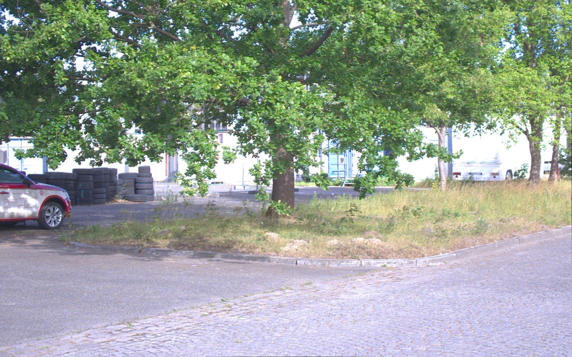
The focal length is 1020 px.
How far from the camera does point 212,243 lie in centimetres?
1666

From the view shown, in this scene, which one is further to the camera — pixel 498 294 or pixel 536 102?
pixel 536 102

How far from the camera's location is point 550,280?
13.2m

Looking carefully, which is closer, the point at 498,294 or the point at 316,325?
the point at 316,325

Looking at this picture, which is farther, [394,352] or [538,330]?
[538,330]

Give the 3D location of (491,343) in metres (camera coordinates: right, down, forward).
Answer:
(1.75, 1.42, 8.62)

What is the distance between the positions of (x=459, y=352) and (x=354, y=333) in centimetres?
123

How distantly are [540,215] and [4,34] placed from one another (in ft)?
42.1

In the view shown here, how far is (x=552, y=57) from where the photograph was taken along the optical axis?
37.4 m

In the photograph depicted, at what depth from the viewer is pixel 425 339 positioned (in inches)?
347

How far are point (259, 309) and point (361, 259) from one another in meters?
4.70

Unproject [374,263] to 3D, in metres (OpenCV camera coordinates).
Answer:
(1.34, 1.30, 15.08)

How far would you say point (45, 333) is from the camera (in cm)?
909

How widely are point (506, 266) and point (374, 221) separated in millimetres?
5288

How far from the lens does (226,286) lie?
12474mm

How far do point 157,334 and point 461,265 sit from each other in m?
7.76

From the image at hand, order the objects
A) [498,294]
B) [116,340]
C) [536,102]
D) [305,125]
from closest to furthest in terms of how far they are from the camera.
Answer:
[116,340] < [498,294] < [305,125] < [536,102]

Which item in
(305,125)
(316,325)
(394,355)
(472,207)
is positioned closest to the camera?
(394,355)

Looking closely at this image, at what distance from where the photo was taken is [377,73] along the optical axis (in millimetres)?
17777

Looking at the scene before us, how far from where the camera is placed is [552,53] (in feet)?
123

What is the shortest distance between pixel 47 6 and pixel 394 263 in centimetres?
789

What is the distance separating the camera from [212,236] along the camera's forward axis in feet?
56.1

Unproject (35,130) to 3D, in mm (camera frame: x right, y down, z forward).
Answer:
(-4012, -718, 16462)
